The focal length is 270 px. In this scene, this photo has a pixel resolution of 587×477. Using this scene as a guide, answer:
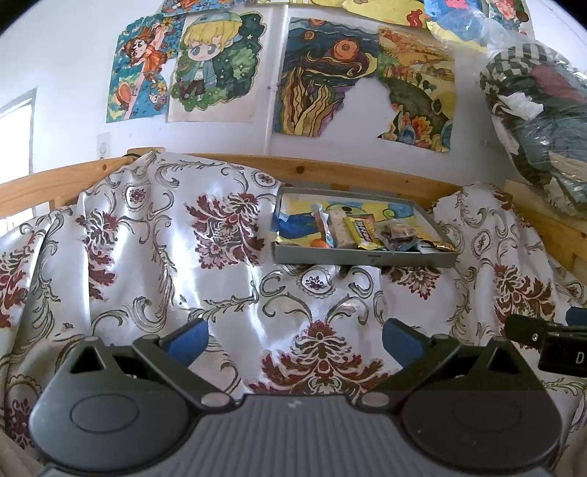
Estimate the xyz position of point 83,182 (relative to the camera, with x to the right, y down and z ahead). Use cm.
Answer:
(-43.8, -14.7, 42.1)

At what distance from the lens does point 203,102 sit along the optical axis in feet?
2.13

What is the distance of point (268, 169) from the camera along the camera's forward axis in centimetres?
66.2

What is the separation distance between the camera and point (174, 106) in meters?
0.65

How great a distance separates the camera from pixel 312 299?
388 mm

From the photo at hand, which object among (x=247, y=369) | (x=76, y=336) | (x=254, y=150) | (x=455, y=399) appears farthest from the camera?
(x=254, y=150)

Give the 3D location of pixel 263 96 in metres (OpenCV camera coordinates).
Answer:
(-0.088, -0.430, 0.649)

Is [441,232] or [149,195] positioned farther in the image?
[441,232]

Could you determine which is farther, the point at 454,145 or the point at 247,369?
the point at 454,145

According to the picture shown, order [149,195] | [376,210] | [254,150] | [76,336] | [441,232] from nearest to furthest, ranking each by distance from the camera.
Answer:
[76,336] < [149,195] < [441,232] < [376,210] < [254,150]

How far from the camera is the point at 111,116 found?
2.115 feet

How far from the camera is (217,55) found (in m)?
0.60

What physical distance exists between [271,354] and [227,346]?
0.05 metres

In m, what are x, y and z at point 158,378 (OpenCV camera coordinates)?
(-0.041, 0.038, 0.068)

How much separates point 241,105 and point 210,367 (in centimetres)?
66.8

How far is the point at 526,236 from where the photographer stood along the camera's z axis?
44.4 cm

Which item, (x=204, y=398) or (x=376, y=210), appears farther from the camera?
(x=376, y=210)

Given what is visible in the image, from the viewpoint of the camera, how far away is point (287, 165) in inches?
25.97

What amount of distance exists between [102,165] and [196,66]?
391 mm

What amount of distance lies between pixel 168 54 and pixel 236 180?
52.1 centimetres

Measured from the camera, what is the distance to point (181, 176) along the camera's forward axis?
1.560 ft

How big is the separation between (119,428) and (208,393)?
0.086ft

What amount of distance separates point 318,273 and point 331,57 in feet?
1.98
